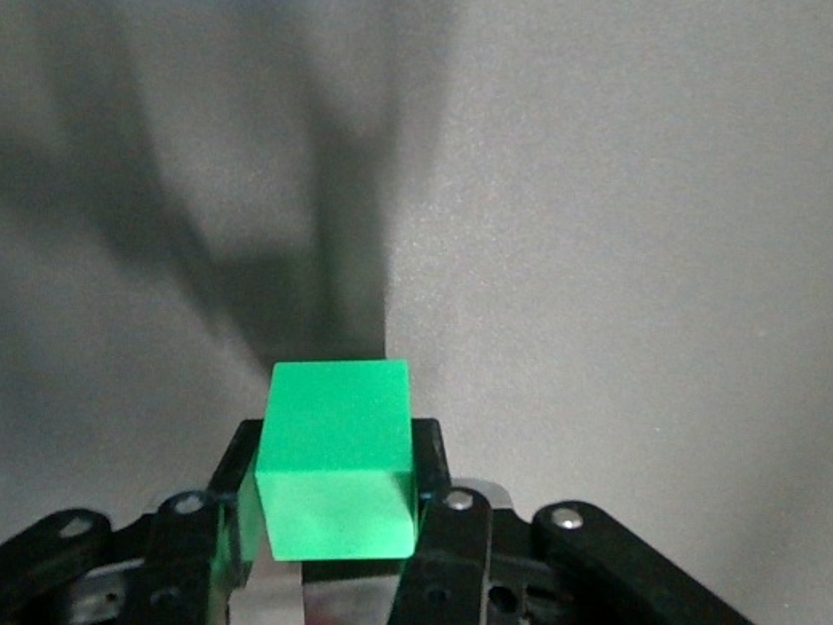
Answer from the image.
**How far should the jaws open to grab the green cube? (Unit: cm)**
3.4 cm.

